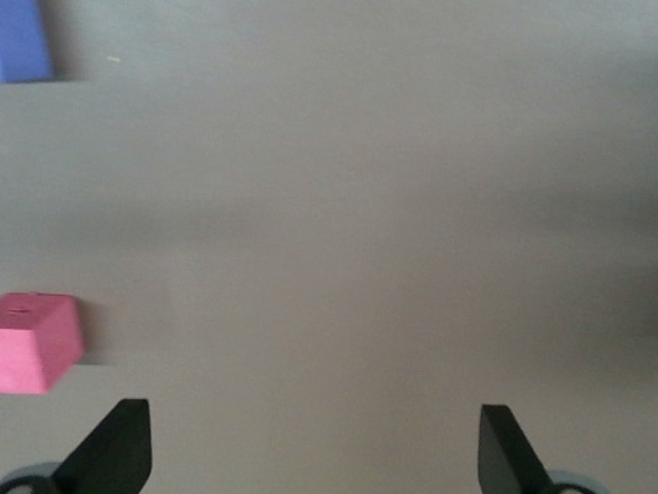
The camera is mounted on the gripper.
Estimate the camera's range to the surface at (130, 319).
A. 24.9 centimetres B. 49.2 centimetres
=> B.
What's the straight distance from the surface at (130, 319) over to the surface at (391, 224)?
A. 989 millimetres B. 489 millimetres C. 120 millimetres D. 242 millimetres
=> D.
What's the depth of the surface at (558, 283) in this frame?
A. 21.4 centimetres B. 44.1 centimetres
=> B.
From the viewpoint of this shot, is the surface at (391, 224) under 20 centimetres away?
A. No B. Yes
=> A.
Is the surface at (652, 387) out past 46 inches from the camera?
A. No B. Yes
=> A.
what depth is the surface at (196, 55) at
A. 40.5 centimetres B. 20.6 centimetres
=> A.
